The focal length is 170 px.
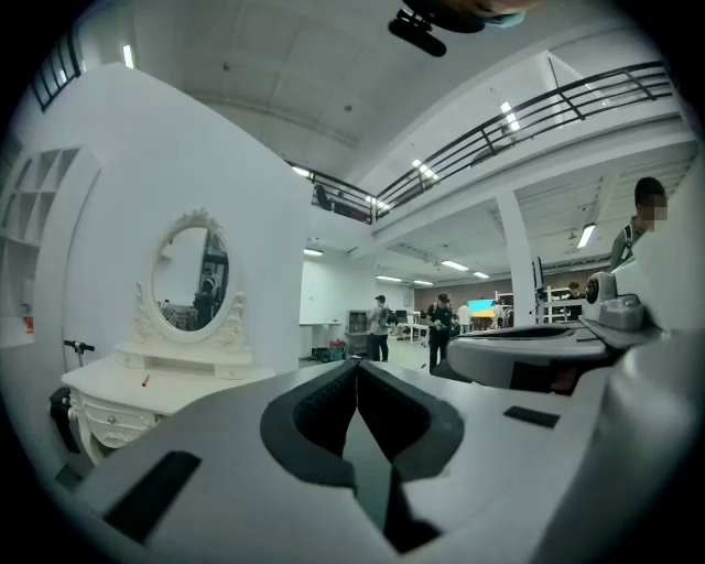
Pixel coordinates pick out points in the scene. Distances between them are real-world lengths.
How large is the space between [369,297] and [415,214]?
111.11 inches

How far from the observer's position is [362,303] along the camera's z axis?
181.27 inches

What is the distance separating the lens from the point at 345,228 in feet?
10.509

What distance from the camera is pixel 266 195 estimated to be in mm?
959

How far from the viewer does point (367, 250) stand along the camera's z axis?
149.07 inches

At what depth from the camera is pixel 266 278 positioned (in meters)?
0.917

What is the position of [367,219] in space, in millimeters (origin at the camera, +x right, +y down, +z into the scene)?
(307, -1295, 3678)

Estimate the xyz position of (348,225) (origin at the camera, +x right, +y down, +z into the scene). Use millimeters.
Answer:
(-105, -1024, 3243)

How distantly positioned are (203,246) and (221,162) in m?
0.579

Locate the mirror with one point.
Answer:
(191, 275)

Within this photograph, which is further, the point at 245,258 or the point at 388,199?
the point at 388,199

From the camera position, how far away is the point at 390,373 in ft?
0.287

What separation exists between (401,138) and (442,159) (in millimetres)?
1313

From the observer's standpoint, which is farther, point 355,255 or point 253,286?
point 355,255

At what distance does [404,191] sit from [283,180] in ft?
8.833

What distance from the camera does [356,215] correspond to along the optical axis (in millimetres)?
3530

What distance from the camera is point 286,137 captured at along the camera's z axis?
11.717 feet

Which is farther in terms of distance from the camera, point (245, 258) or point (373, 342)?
point (373, 342)
